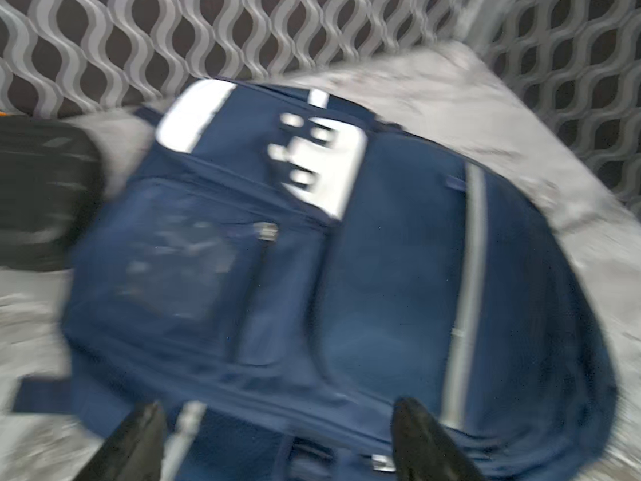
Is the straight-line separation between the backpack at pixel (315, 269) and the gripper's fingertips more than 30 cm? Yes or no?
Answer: No
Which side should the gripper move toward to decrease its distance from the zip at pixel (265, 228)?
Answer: Left
